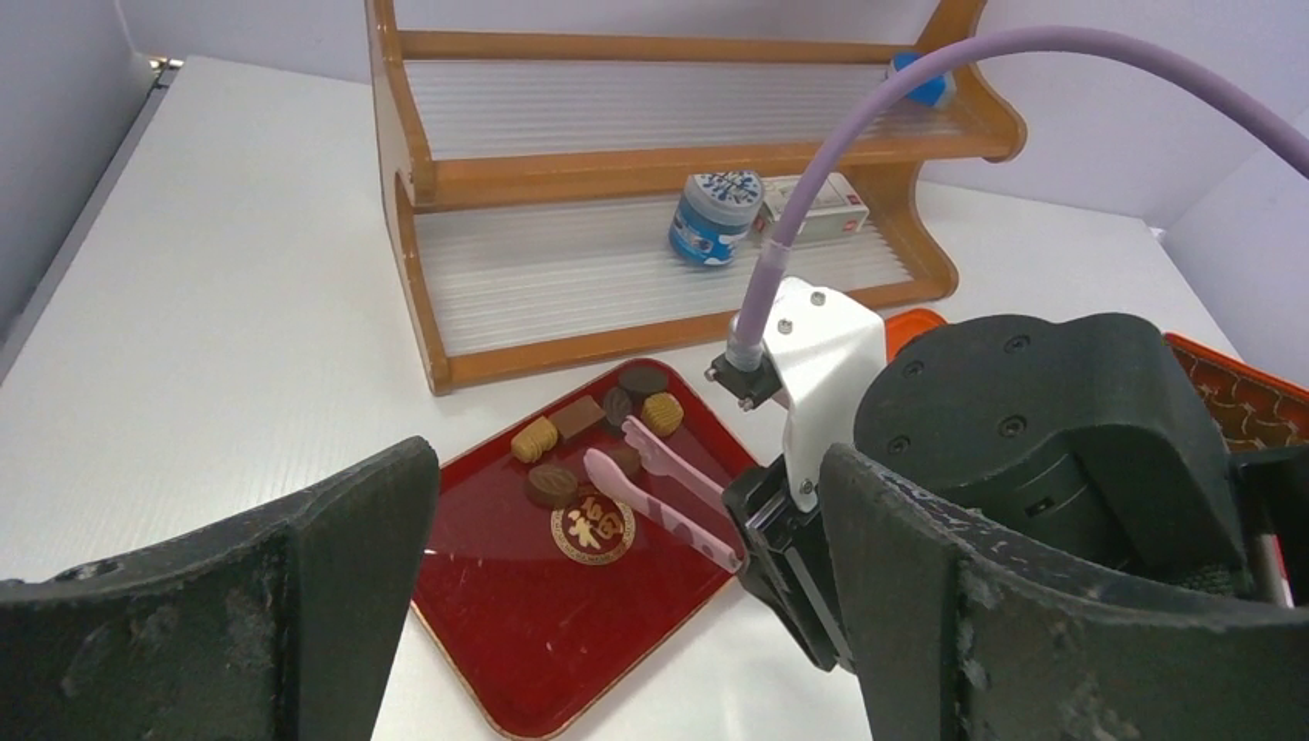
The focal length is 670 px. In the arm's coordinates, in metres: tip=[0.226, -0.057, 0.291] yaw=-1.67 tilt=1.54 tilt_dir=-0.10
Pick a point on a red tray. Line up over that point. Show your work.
Red tray: pixel (547, 621)
Going straight down, the gripper lands at: (508, 701)
Gap right in the image ≈ 0.016 m
Gap up in the image ≈ 0.045 m
Image right, in the arm's axes = (cos(yaw), sin(yaw)) = (cos(-1.67), sin(-1.67)) = (-0.099, -0.995)
Image up, in the arm's axes = (-sin(yaw), cos(yaw)) = (0.995, -0.099)
Move = gap right × image right + gap up × image up = 0.016 × (-0.099, -0.995) + 0.045 × (0.995, -0.099) = (0.043, -0.020) m
New position = tip + move = (0.226, -0.057) + (0.043, -0.020) = (0.269, -0.077) m
Length of the move = √(0.043² + (-0.020)²) = 0.047 m
Lined up already (within 0.02 m)? 0.047 ≥ 0.02, so no
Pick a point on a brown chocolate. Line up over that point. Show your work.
Brown chocolate: pixel (551, 482)
Going straight down, the gripper lands at: (508, 701)
Gap right in the image ≈ 0.008 m
Gap up in the image ≈ 0.128 m
Image right, in the arm's axes = (cos(yaw), sin(yaw)) = (cos(-1.67), sin(-1.67)) = (-0.099, -0.995)
Image up, in the arm's axes = (-sin(yaw), cos(yaw)) = (0.995, -0.099)
Move = gap right × image right + gap up × image up = 0.008 × (-0.099, -0.995) + 0.128 × (0.995, -0.099) = (0.127, -0.021) m
New position = tip + move = (0.226, -0.057) + (0.127, -0.021) = (0.353, -0.078) m
Length of the move = √(0.127² + (-0.021)²) = 0.129 m
Lined up already (within 0.02 m)? 0.129 ≥ 0.02, so no
